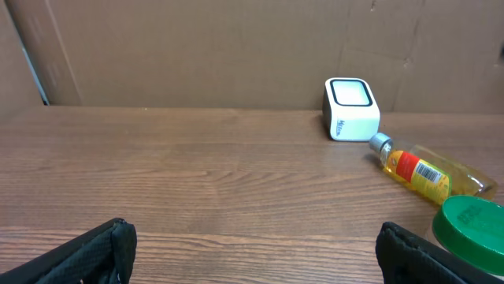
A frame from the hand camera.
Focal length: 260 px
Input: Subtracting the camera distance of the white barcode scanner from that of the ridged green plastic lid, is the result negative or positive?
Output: Negative
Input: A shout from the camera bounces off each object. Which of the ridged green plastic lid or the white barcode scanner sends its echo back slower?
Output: The white barcode scanner
